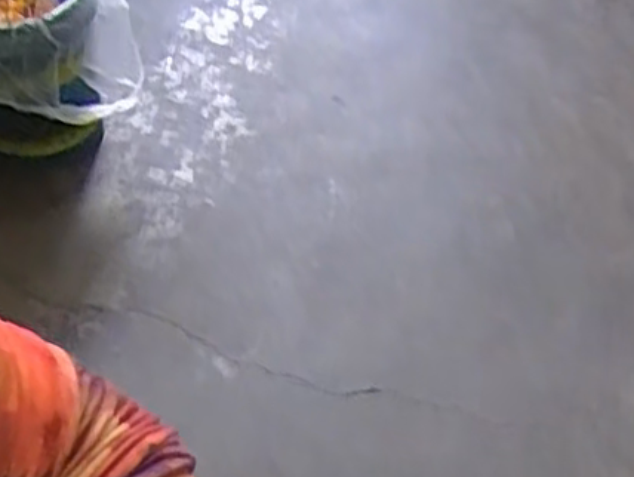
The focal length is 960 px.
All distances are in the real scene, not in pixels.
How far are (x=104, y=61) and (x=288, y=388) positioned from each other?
799 mm

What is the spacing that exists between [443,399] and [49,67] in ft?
3.006

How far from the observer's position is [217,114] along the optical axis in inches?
82.17

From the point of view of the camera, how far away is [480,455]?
1629 millimetres

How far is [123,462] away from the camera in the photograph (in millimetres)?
331

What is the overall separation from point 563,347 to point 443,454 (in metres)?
0.328

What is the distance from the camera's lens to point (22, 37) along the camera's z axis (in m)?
1.665

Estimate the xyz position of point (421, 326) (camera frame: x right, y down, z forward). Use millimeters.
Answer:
(201, 171, 1863)

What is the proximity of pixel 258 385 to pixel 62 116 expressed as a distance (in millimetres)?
651

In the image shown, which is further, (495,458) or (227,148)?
(227,148)

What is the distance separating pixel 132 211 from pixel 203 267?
21.3 centimetres

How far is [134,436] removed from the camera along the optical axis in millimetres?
342

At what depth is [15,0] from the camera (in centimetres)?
175.2

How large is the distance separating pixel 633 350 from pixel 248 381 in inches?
27.24

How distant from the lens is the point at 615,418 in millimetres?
1633

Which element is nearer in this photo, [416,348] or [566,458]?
[566,458]

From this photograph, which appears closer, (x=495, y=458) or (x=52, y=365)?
(x=52, y=365)

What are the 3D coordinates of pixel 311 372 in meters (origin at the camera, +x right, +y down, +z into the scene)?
(-0.009, 0.231, 1.650)

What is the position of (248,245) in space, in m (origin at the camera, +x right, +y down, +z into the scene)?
(-0.130, 0.013, 1.802)

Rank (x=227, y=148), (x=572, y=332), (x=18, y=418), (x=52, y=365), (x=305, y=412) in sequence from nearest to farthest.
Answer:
1. (x=18, y=418)
2. (x=52, y=365)
3. (x=305, y=412)
4. (x=572, y=332)
5. (x=227, y=148)

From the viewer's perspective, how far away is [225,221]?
1.832m

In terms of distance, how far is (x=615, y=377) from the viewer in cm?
168.7

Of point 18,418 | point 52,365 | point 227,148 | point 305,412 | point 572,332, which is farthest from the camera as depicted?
point 227,148
